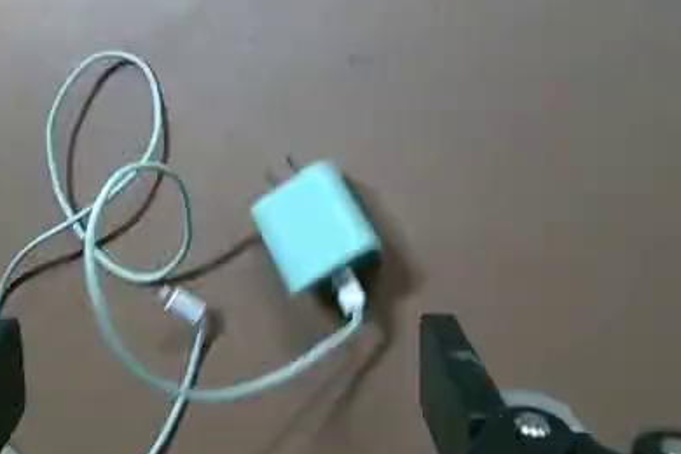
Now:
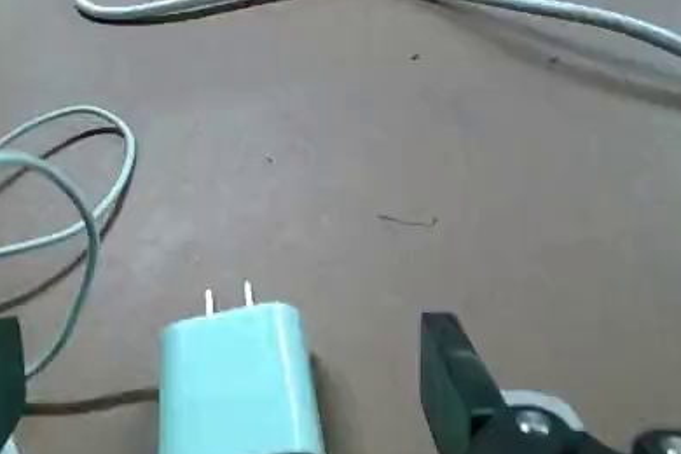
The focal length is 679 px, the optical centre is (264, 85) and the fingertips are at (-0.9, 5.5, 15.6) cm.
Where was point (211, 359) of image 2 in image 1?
[290, 216]
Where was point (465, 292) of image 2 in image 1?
[431, 104]
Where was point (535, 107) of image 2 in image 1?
out of view
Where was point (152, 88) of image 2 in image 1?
[129, 10]
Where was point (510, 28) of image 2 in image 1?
out of view
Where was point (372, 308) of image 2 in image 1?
[371, 132]
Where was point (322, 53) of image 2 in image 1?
out of view
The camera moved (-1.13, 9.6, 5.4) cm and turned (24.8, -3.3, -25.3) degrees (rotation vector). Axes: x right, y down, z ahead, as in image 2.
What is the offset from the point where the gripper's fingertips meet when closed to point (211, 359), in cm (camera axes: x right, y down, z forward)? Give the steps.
In image 1: (290, 216)
Lens distortion: small
Corrected for the turn = (290, 216) rotated by (-24.8, 3.3, 25.3) degrees = (193, 570)
Disparity in y = 570 - 359 = 211 px
Pixels from centre = 570 - 85 = 485 px
Depth = (focal length · move down - pixels from centre · move ahead) / disparity = (679 · 9.6 - 485 · 5.4) / 211 = (6518.4 - 2619) / 211 = 3899.4 / 211 = 18.5 cm
Right of the camera = (x - centre x) · depth / focal length = (211 - 264) · 18.5 / 679 = -1.4 cm
Down from the camera = (y - centre y) · depth / focal length = (359 - 85) · 18.5 / 679 = 7.5 cm
From the fingertips = (right, down, depth) - fingertips = (-1.4, 7.5, 18.5) - (-0.9, 5.5, 15.6) = (-0.5, 2.0, 2.9) cm
Between the fingers? no
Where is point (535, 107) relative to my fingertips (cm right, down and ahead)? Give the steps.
In image 1: out of view, so can't triangulate
Estimated depth ≈ 26.0 cm
Right of the camera = (x - centre x) · depth / focal length = (535 - 264) · 26.0 / 679 = 10.4 cm
Down from the camera = (y - centre y) · depth / focal length = (107 - 85) · 26.0 / 679 = 0.8 cm
From the fingertips = (right, down, depth) - fingertips = (10.4, 0.8, 26.0) - (-0.9, 5.5, 15.6) = (11.3, -4.7, 10.4) cm
Between the fingers? no
